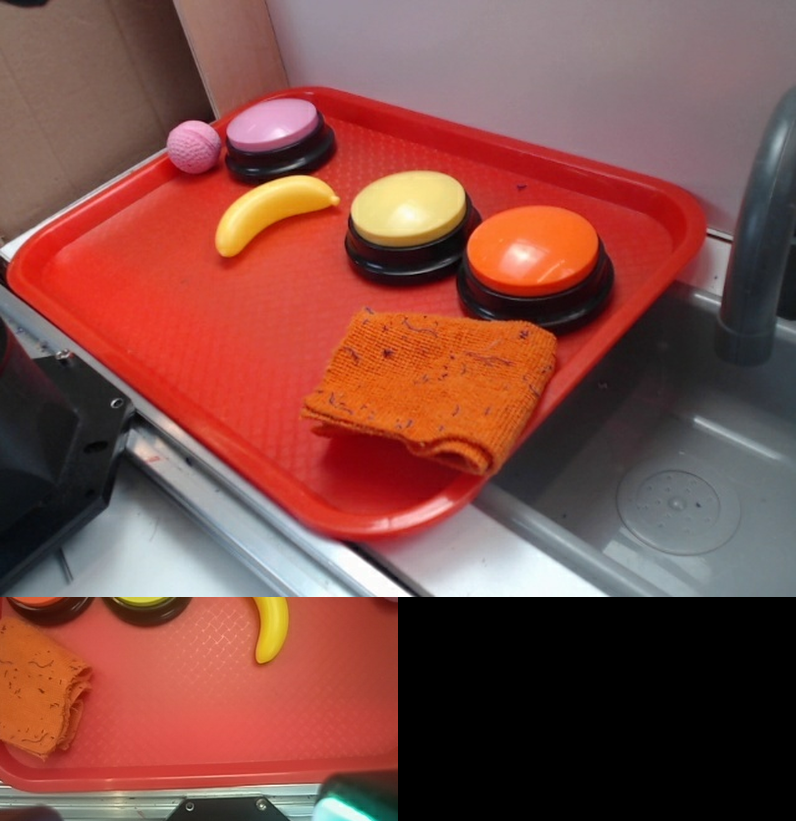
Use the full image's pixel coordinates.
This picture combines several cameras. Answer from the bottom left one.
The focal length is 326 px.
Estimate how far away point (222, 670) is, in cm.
28.8
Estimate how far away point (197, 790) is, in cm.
28.2
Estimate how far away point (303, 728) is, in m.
0.287
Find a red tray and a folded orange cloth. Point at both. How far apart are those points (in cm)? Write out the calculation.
Red tray: pixel (193, 733), depth ~ 28.5 cm
Folded orange cloth: pixel (21, 686), depth ~ 25.6 cm
Offset across the image ~ 14.5 cm
Depth offset = 28.5 - 25.6 = 2.9 cm
Distance = sqrt(offset across the image**2 + depth offset**2) = sqrt(14.5**2 + 2.9**2) = 14.8 cm
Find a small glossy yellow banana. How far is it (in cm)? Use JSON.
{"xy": [265, 609], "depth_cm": 27.0}
